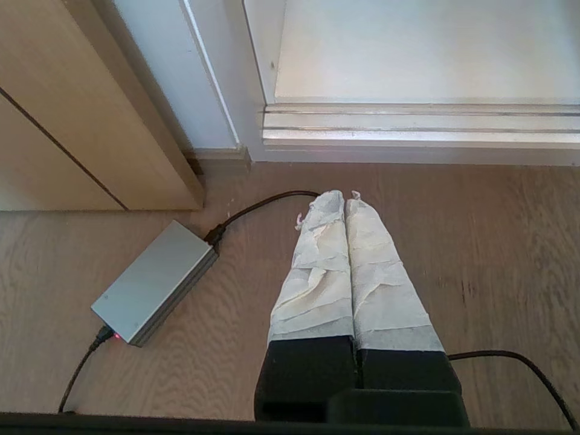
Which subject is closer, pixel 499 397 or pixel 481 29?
pixel 499 397

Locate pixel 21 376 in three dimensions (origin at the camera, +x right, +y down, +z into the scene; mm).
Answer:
(-483, 287, 718)

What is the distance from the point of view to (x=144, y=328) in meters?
0.688

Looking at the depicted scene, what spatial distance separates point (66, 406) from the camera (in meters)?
0.669

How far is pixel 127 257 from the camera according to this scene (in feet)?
2.617

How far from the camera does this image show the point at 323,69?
2.858 ft

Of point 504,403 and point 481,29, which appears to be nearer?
point 504,403

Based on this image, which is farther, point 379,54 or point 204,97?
point 379,54

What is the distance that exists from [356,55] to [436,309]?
57.1 cm

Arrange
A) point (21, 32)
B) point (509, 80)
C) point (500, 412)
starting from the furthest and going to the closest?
point (509, 80)
point (500, 412)
point (21, 32)

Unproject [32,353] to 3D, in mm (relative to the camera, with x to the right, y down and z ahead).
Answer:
(-474, 250, 734)

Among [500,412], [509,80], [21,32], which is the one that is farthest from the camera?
[509,80]

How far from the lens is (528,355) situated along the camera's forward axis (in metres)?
0.655

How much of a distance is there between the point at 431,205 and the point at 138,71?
1.908ft

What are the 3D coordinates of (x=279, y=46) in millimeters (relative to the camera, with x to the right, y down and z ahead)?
(-23, -381, 888)

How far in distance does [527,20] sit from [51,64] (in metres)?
0.958

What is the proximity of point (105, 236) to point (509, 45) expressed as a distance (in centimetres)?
96.0

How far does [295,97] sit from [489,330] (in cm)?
59.0

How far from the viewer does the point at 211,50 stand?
0.584 meters

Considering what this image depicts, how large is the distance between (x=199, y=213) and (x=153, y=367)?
1.001ft

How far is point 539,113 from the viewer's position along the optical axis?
2.561 ft

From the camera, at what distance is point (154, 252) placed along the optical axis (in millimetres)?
739

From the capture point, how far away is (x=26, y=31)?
1.361ft
